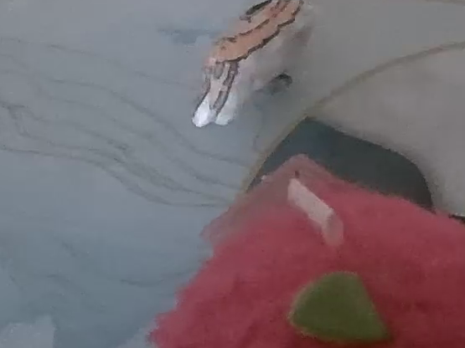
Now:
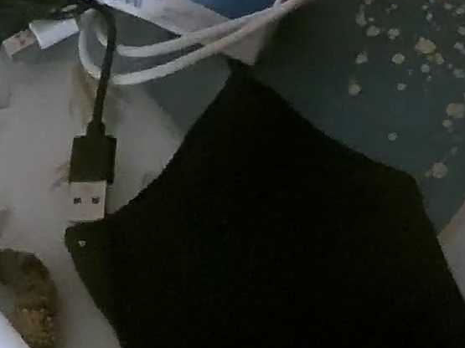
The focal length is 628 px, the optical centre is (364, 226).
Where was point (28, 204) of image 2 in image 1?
out of view
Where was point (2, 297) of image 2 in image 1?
out of view
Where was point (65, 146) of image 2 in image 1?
out of view
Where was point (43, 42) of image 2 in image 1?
hidden
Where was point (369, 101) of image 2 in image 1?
out of view
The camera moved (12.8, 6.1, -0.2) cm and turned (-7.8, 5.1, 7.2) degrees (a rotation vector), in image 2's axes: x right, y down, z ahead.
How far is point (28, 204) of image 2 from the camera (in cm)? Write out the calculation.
In image 1: out of view, so can't triangulate
Depth by eye: about 18.3 cm
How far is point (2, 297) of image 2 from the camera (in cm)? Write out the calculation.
In image 1: out of view, so can't triangulate
Depth by eye: about 15.9 cm
